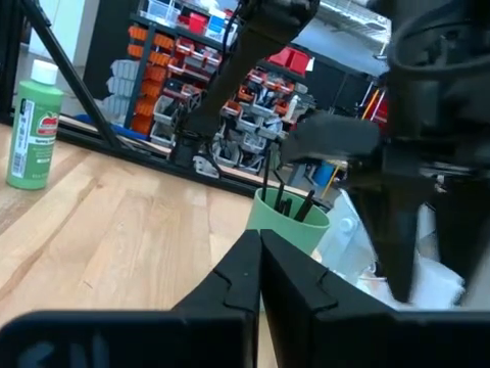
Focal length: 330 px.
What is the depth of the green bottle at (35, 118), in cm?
41.8
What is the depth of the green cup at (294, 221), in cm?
33.0
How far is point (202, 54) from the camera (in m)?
2.135
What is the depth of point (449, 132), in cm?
18.6
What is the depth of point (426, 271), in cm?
20.4
